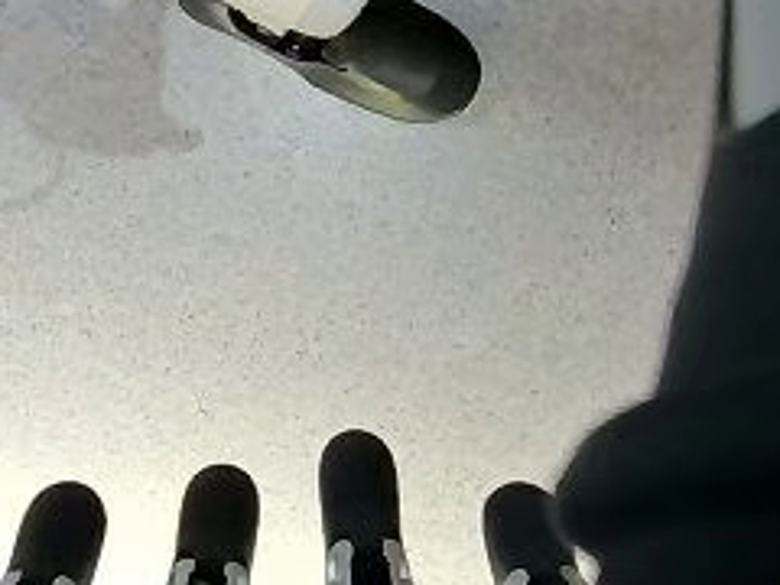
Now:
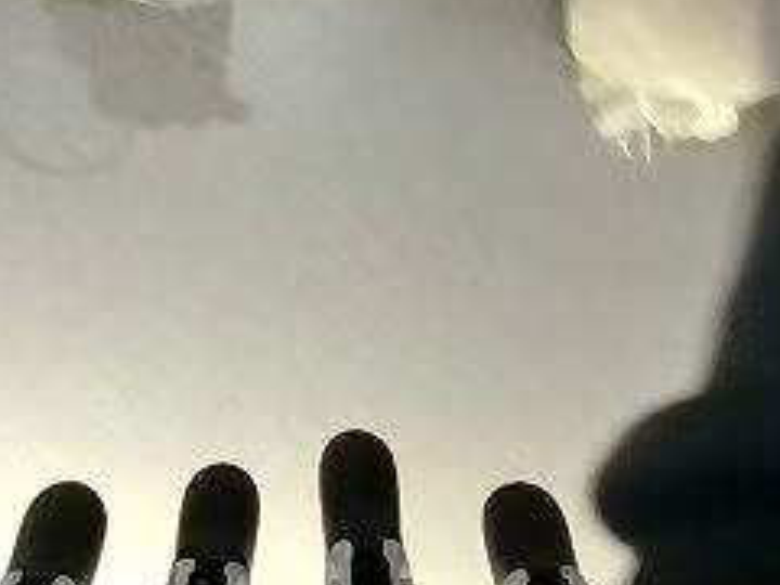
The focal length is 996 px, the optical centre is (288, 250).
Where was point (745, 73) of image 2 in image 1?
out of view
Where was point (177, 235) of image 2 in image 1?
[436, 295]
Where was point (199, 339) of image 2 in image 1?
[442, 401]
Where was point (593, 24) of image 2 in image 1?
out of view
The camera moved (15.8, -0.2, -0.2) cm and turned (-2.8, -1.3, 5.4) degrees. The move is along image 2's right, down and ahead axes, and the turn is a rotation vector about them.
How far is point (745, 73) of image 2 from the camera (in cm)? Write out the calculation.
Same point in image 1: out of view, so can't triangulate
Depth: about 47.3 cm
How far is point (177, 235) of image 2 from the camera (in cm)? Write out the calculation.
Same point in image 1: (436, 295)
Lens distortion: small
Without the rotation = (436, 295) rotated by (2.8, 1.3, -5.4) degrees = (460, 231)
Disparity in x = 460 - 177 = 283 px
Pixels from centre = 460 - 288 = 172 px
Depth = (focal length * move right - pixels from centre * move ahead) / disparity = (996 * 15.8 - 172 * (-0.2)) / 283 = (15736.8 - (-34.4)) / 283 = 15771.2 / 283 = 55.7 cm
